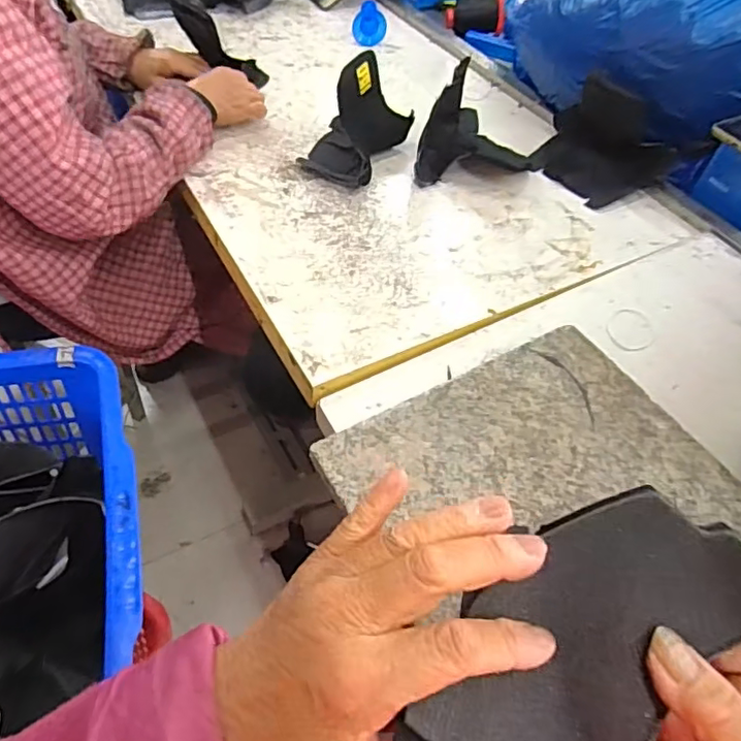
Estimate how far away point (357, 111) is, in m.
0.711
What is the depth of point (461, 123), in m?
0.717
